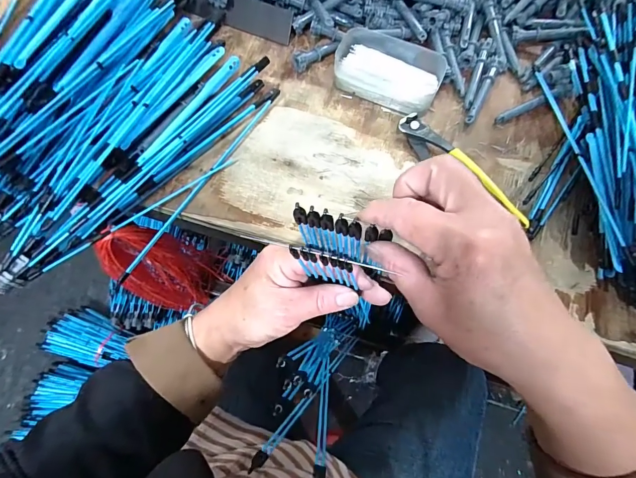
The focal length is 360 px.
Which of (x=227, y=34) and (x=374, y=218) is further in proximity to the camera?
(x=227, y=34)

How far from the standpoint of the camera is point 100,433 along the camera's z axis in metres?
0.244

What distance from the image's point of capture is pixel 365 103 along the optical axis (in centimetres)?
41.8

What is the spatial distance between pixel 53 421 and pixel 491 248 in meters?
0.302

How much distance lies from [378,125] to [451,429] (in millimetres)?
367

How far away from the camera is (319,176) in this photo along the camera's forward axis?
38.1 cm

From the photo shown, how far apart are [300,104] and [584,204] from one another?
1.038ft

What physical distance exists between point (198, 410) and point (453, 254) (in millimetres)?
219

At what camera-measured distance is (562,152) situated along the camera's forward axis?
39.2 centimetres

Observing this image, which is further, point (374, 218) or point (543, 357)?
point (374, 218)

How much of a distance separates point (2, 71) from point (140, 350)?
264mm

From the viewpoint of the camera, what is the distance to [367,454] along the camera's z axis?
1.432 ft

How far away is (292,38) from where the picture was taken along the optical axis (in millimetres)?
450

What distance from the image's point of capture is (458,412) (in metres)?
0.440

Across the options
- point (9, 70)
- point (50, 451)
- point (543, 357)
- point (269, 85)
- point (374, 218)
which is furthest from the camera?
point (269, 85)

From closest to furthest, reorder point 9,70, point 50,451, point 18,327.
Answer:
point 50,451, point 9,70, point 18,327

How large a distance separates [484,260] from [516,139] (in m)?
0.317

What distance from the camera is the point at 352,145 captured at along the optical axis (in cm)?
39.6

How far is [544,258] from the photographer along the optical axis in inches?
13.95

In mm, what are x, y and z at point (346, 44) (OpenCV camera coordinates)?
(33, -223, 412)

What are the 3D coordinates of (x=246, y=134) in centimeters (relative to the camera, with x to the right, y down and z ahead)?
(-7.9, -11.6, 39.7)

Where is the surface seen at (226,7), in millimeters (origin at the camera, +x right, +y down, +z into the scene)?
(-112, -284, 442)

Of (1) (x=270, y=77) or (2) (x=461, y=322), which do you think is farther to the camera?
(1) (x=270, y=77)
